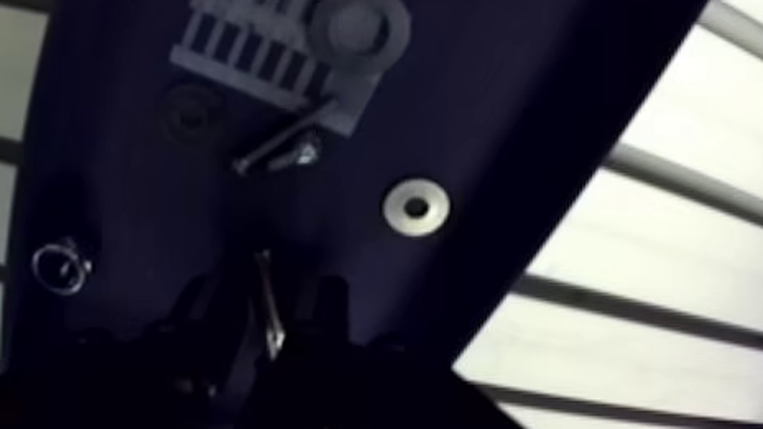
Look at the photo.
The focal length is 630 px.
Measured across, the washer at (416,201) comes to 2 cm.
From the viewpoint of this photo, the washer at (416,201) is 17 cm away.
